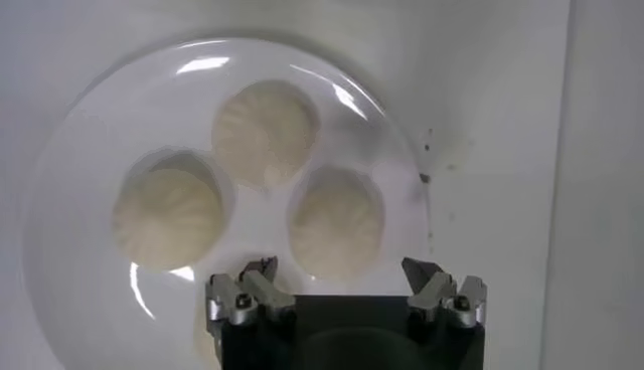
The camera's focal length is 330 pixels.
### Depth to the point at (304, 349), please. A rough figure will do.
About 13 cm.

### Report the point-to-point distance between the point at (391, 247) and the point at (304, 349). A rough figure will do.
About 19 cm.

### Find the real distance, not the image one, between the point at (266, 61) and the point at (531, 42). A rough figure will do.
About 28 cm.

